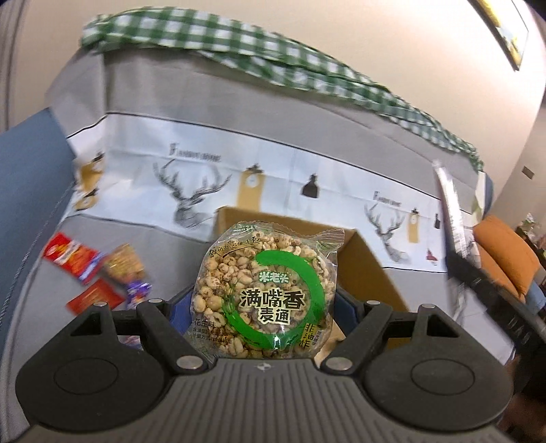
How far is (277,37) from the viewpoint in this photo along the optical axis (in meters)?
0.527

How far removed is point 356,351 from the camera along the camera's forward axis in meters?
0.064

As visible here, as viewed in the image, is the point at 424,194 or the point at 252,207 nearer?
the point at 252,207

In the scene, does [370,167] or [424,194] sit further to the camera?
[424,194]

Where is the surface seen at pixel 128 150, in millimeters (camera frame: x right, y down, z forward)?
(-318, -181, 509)

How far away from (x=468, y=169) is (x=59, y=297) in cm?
146.3

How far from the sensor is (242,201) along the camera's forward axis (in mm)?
636

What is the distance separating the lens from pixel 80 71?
370 mm

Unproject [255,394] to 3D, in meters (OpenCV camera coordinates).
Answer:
(-0.002, 0.038, 0.049)

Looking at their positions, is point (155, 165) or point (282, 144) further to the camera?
point (282, 144)

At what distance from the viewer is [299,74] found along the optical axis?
554 mm

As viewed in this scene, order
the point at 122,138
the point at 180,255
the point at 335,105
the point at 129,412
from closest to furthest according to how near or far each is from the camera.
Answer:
the point at 129,412
the point at 180,255
the point at 122,138
the point at 335,105

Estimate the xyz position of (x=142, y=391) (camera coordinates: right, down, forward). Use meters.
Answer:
(-0.029, 0.038, 0.045)

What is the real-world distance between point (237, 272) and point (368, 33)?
915mm

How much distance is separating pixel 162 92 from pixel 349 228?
2.053 feet

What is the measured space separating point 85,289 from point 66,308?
48 millimetres

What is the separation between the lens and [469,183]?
93.5cm

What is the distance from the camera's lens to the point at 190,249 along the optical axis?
0.468 meters

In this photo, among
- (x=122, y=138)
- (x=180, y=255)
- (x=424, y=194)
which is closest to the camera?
(x=180, y=255)

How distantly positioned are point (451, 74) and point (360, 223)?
0.846m

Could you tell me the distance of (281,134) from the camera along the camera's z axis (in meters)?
0.618

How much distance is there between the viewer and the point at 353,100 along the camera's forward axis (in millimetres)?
609

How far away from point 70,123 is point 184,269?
0.398 meters
